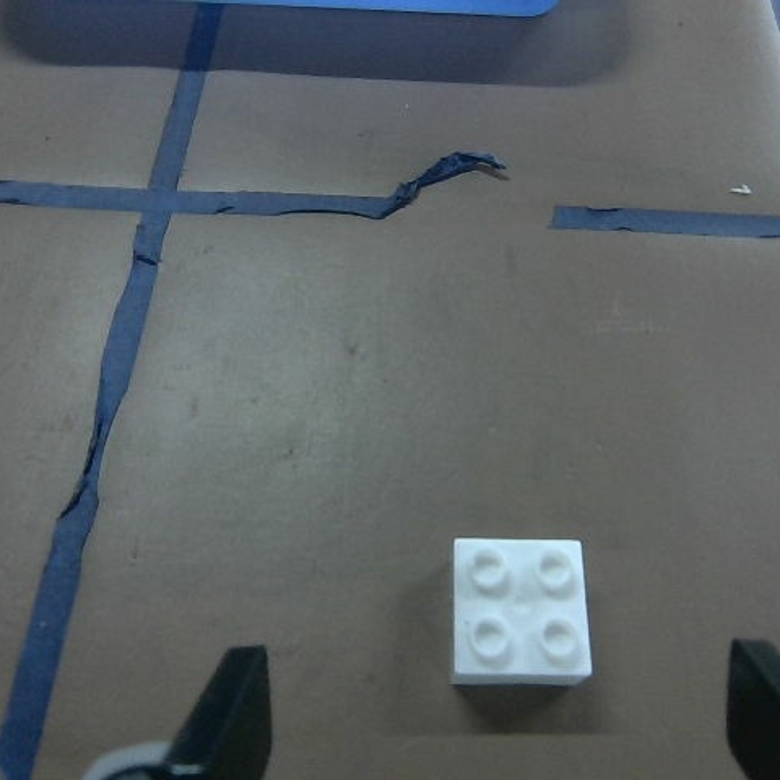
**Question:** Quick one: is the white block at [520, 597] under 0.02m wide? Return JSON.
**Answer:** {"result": false}

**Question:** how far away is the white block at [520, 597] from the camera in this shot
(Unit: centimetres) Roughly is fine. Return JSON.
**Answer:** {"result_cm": 18}

